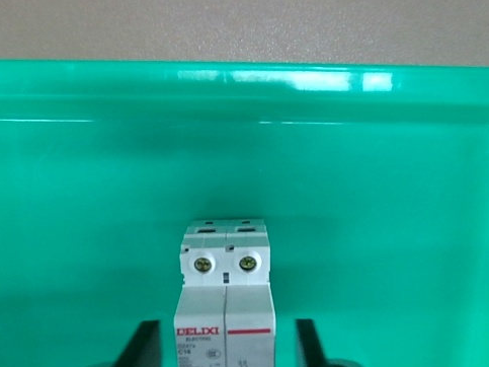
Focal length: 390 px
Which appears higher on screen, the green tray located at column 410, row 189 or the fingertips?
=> The green tray located at column 410, row 189.
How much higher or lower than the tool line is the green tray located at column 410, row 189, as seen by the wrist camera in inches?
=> 2.3 in up.
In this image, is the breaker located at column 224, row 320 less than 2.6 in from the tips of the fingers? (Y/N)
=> Y.
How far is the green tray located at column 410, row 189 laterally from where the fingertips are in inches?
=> 3.4 in to the right.
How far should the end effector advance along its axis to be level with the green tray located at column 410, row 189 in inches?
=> 1.2 in.
